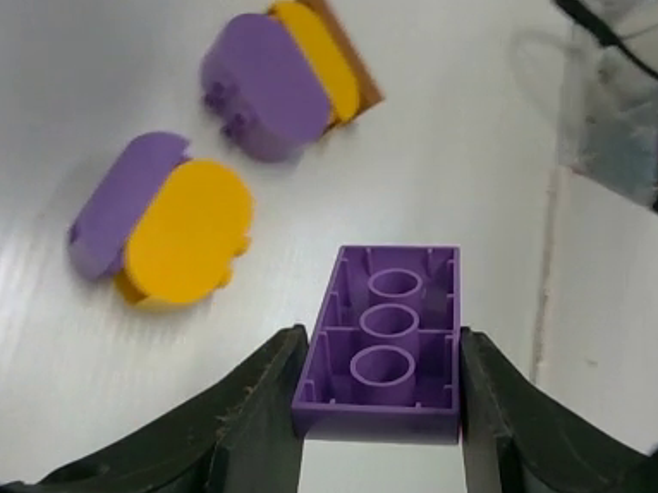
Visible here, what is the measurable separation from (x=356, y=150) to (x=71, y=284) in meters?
0.153

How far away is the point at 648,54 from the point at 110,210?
34.9cm

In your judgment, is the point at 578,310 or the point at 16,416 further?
the point at 578,310

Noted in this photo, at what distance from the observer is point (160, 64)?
12.48 inches

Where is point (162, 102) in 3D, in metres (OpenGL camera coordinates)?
(-0.073, 0.064, -0.314)

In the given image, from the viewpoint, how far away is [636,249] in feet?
1.437

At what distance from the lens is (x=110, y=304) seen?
286 millimetres

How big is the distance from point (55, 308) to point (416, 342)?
0.603ft

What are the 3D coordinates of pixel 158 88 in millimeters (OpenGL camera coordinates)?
(-75, 71, -315)

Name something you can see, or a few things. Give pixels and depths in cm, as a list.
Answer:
- purple brick (389, 298): 15.6 cm

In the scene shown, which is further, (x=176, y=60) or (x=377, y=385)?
(x=176, y=60)

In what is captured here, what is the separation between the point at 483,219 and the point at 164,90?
7.34 inches

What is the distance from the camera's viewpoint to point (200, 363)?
0.976 feet

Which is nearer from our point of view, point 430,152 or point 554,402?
point 554,402

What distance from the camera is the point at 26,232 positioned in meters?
0.278

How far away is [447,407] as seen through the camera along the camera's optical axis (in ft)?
0.433

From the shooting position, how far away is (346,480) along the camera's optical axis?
0.316 metres

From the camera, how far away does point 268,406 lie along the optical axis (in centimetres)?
10.9
